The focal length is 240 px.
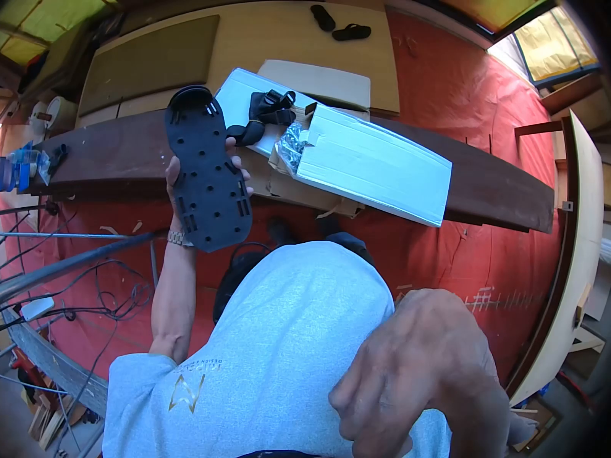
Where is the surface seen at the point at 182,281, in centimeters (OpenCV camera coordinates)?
(-22.5, 9.7, 38.3)

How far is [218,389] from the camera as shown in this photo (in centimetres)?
18.1

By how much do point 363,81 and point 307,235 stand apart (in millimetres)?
956

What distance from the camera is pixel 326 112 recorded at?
40.1 centimetres

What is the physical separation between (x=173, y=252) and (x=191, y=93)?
0.300 metres

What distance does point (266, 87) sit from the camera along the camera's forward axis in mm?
415

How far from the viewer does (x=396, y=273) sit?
57.16 inches

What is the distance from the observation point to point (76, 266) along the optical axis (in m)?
0.438

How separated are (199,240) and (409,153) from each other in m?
0.429

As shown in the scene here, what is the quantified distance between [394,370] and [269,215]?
135.8 centimetres

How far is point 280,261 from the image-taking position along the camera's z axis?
378 mm

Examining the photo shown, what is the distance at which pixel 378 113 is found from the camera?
1.164 meters

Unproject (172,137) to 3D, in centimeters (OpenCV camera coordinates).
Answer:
(-22.0, -15.8, 32.8)

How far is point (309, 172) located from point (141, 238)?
77.9 cm

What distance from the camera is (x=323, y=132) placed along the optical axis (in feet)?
1.324

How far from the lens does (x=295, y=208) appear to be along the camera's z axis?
1.263 metres

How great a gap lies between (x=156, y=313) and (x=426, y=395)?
17.48 inches

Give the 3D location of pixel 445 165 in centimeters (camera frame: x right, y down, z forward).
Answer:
(30.8, -13.7, 43.2)
